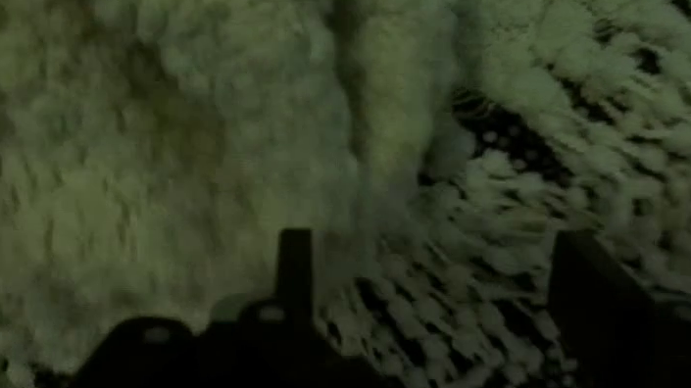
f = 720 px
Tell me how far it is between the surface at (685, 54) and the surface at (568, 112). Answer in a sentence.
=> As the crow flies, the surface at (685, 54) to the surface at (568, 112) is 4.8 centimetres.
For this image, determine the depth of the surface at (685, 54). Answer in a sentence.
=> The depth of the surface at (685, 54) is 27.0 centimetres.
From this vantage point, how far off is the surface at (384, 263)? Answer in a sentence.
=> From where the picture was taken, the surface at (384, 263) is about 26.6 centimetres away.
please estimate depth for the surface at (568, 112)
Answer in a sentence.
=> In this image, the depth of the surface at (568, 112) is roughly 26.4 centimetres.
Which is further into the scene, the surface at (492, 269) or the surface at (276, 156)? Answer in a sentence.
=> Of the surface at (492, 269) and the surface at (276, 156), the more remote from the camera is the surface at (492, 269).
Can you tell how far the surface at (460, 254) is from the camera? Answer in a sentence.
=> Seen from the camera, the surface at (460, 254) lies at a depth of 26.5 centimetres.
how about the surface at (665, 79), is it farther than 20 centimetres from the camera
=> yes
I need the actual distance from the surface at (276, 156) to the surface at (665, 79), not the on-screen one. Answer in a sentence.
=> Measured point to point, the surface at (276, 156) and the surface at (665, 79) are 16.2 centimetres apart.
